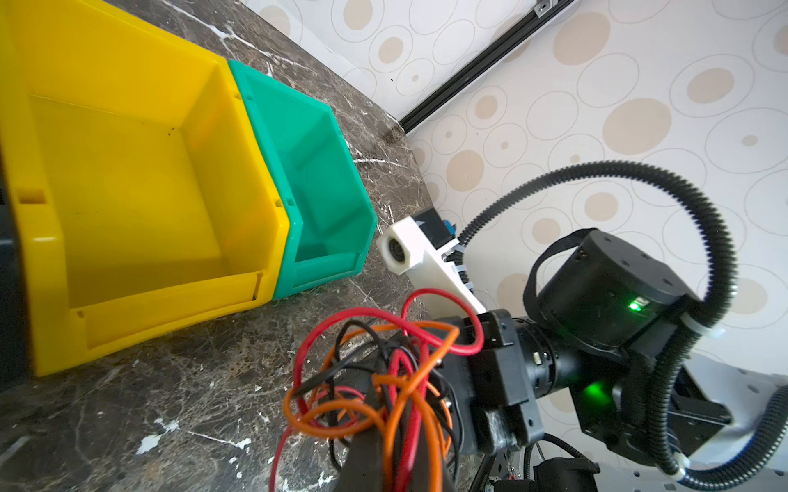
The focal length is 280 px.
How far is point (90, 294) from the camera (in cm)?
16.2
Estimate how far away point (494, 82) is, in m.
0.71
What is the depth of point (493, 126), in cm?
71.0
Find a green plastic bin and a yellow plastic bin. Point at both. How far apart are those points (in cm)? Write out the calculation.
Green plastic bin: at (302, 144), depth ≈ 33.6 cm
Yellow plastic bin: at (152, 221), depth ≈ 20.3 cm
Gap in the image plane ≈ 12.0 cm
Depth gap = 33.6 - 20.3 = 13.3 cm
Distance = √(gap in the image plane² + depth gap²) = √(12.0² + 13.3²) = 17.9 cm
